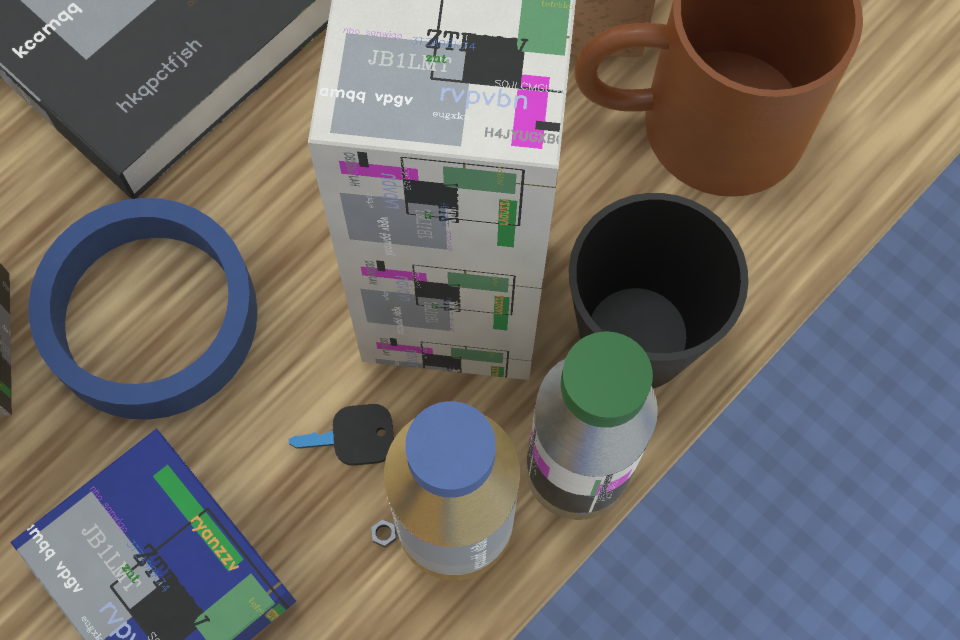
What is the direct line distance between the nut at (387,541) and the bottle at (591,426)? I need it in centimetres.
Approximately 14.1 centimetres.
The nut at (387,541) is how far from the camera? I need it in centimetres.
The depth is 58.1 centimetres.
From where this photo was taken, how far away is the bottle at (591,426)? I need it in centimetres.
47.7 centimetres or so.
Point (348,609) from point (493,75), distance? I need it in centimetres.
Just about 25.9 centimetres.
